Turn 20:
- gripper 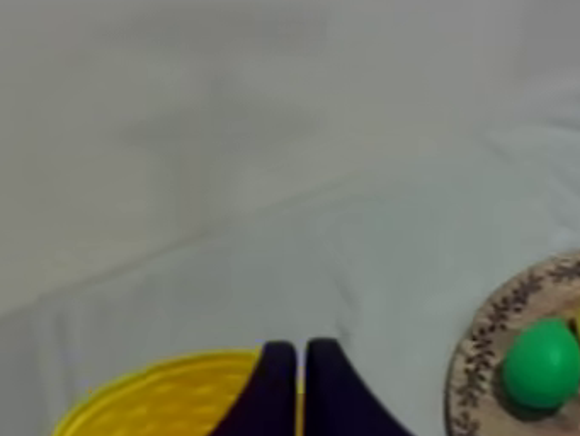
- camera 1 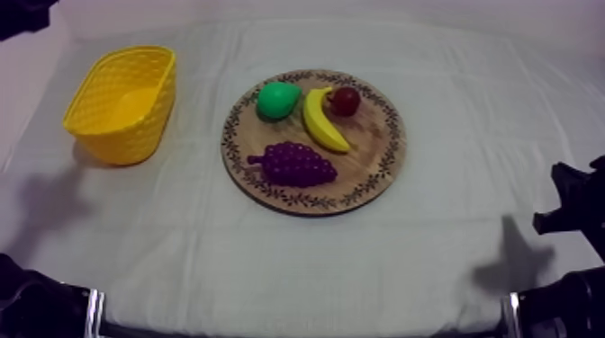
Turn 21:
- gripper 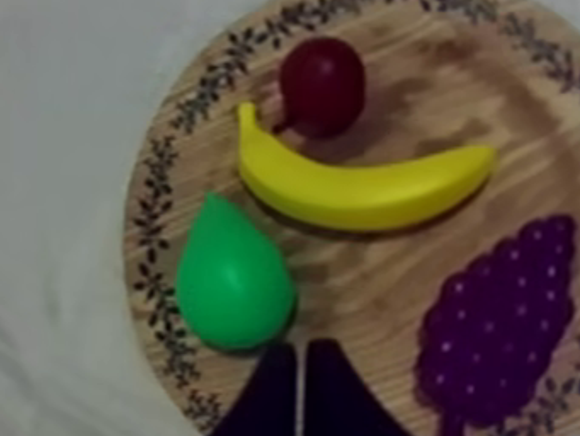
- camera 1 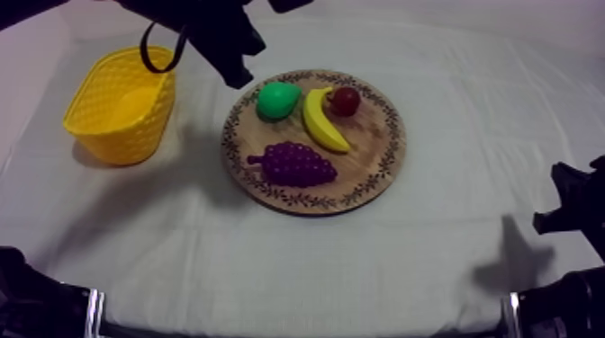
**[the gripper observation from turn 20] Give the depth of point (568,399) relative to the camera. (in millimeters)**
507 mm

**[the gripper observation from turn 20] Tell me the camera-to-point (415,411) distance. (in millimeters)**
535 mm

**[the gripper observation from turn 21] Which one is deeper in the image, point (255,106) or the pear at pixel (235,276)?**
point (255,106)

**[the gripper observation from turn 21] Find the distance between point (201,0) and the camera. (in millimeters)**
456 mm

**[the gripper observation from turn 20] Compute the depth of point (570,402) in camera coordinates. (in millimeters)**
506 mm

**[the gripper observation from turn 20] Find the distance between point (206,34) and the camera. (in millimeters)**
602 mm

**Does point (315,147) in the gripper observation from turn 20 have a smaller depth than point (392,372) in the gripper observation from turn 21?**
no

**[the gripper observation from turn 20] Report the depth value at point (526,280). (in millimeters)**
599 mm

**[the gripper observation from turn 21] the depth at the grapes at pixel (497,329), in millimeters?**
300 mm

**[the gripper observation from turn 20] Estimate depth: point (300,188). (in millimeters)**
742 mm

